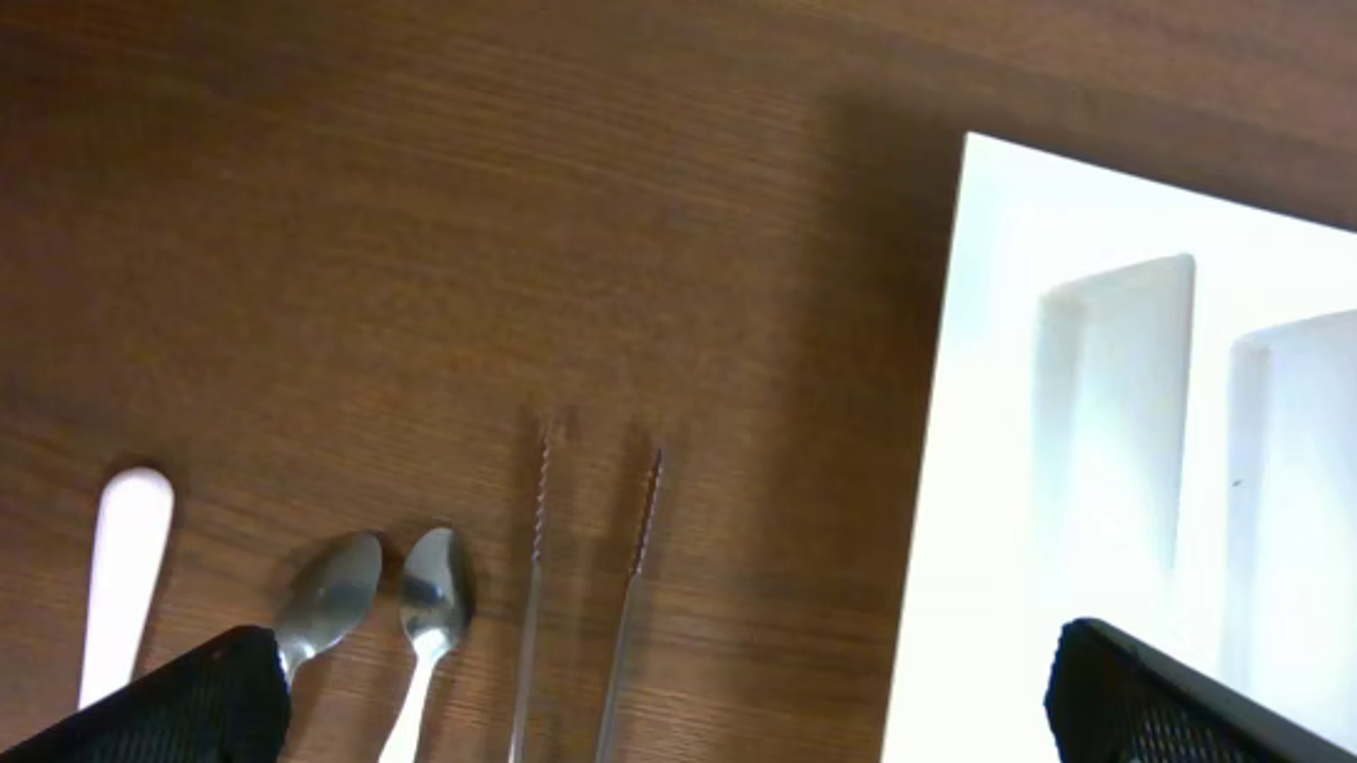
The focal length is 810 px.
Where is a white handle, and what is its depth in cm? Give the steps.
Position in the image: (135, 499)
Opposite edges: (90, 584), (149, 593)
Apparent span = √((149 − 90)² + (593 − 584)²) = 60 px
True span ≈ 1.9 cm
Depth = focal length × true span ÷ apparent span = 810 × 1.9 ÷ 60 = 25.6 cm
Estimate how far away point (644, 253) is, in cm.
31.5
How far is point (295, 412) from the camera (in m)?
0.287
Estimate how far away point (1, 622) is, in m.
0.263
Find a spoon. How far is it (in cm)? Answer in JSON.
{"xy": [435, 579], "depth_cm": 27.7}
